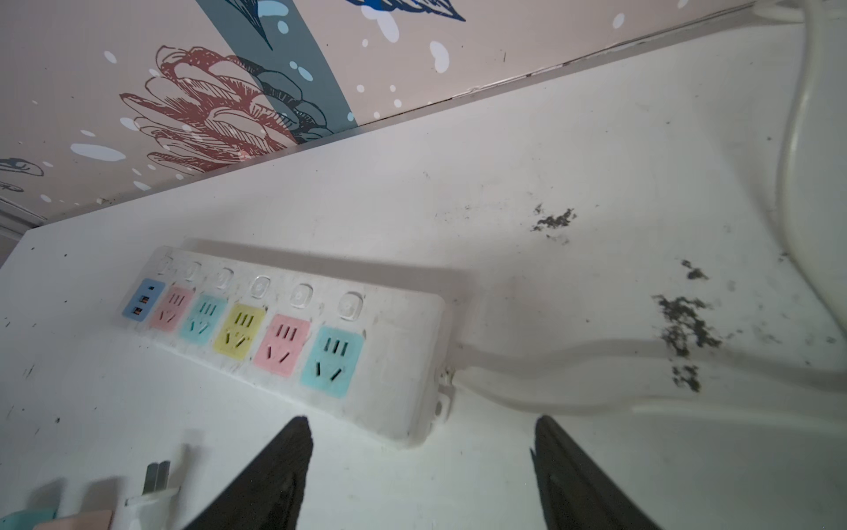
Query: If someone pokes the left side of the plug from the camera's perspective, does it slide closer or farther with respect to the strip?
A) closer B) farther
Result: A)
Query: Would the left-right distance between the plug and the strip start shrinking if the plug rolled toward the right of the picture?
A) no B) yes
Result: B)
